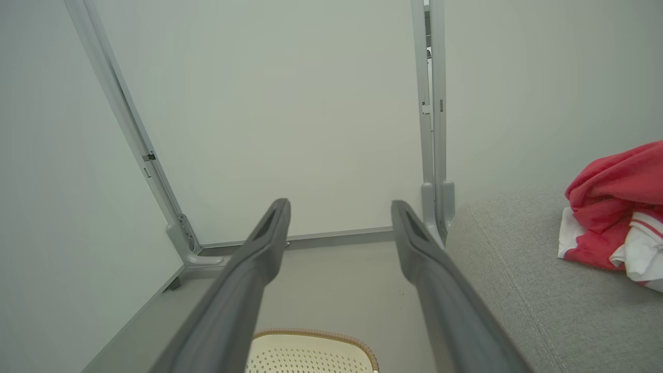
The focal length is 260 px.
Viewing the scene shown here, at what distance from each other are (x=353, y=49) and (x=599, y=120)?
0.742 meters

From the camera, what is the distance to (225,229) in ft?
3.423

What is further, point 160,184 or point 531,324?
point 160,184

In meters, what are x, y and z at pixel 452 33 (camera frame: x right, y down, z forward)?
(0.336, -0.420, 0.681)

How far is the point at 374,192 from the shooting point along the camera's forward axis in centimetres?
89.5

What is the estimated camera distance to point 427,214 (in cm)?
88.2

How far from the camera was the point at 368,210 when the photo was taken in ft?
3.034

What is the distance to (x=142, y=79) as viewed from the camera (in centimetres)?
83.3

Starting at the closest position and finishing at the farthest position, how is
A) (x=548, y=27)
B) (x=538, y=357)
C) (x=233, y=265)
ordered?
(x=233, y=265), (x=538, y=357), (x=548, y=27)

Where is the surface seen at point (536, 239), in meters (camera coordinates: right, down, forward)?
(0.289, 0.074, 0.348)

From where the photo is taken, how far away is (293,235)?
100.9 centimetres

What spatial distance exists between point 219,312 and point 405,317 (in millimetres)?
718

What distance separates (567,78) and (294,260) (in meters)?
1.042

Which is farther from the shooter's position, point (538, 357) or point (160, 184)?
point (160, 184)

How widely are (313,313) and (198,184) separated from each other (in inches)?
25.14

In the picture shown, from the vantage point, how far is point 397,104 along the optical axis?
0.772 meters

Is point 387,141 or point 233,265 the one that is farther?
point 387,141

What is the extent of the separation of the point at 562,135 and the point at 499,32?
36.1cm

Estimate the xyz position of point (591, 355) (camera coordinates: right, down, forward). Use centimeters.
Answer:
(23.5, 15.1, 21.2)

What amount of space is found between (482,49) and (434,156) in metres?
0.322

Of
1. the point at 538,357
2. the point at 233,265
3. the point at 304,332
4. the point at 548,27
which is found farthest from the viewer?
the point at 548,27

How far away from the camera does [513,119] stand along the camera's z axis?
0.738m

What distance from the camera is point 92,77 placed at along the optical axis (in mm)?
708
